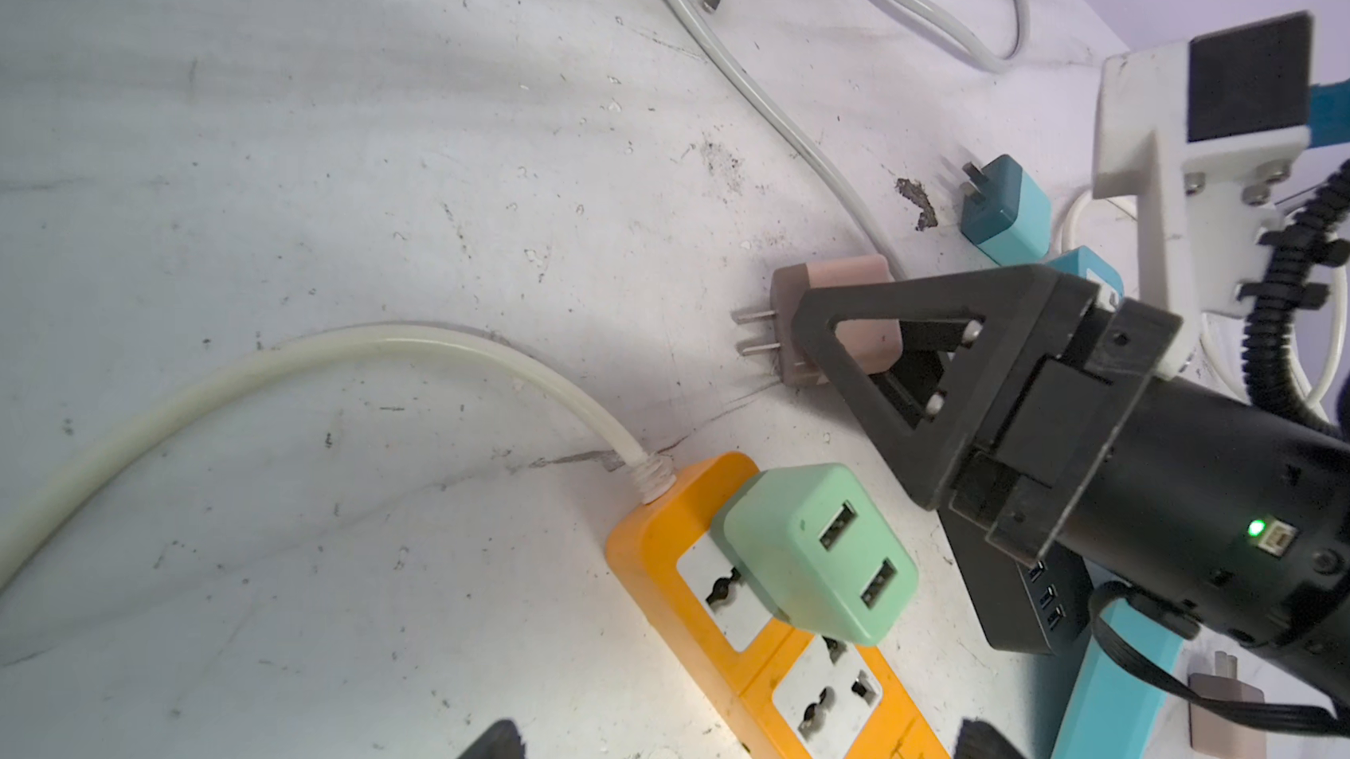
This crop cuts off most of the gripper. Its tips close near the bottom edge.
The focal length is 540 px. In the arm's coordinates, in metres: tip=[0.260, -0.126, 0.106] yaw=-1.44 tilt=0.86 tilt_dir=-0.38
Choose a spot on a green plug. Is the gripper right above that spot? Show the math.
Green plug: at (817, 553)
Going straight down, the gripper lands at: (604, 687)
Error right in the picture ≈ 0.027 m
Error up in the picture ≈ 0.035 m
Picture right, in the arm's axes = (cos(yaw), sin(yaw)) = (cos(-1.44), sin(-1.44)) = (0.130, -0.991)
Picture up, in the arm's axes = (-sin(yaw), cos(yaw)) = (0.991, 0.130)
Move = error right × picture right + error up × picture up = 0.027 × (0.130, -0.991) + 0.035 × (0.991, 0.130) = (0.038, -0.022) m
Target = tip + move = (0.260, -0.126) + (0.038, -0.022) = (0.298, -0.148) m
Length of the move = √(0.038² + (-0.022)²) = 0.044 m
Lined up (within 0.02 m)? 0.044 ≥ 0.02, so no
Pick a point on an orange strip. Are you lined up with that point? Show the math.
Orange strip: at (661, 541)
Going straight down, the gripper lands at: (604, 687)
Error right in the picture ≈ 0.005 m
Error up in the picture ≈ 0.041 m
Picture right, in the arm's axes = (cos(yaw), sin(yaw)) = (cos(-1.44), sin(-1.44)) = (0.130, -0.991)
Picture up, in the arm's axes = (-sin(yaw), cos(yaw)) = (0.991, 0.130)
Move = error right × picture right + error up × picture up = 0.005 × (0.130, -0.991) + 0.041 × (0.991, 0.130) = (0.041, 0.000) m
Target = tip + move = (0.260, -0.126) + (0.041, 0.000) = (0.301, -0.126) m
Length of the move = √(0.041² + 0.000²) = 0.041 m
Lined up (within 0.02 m)? 0.041 ≥ 0.02, so no
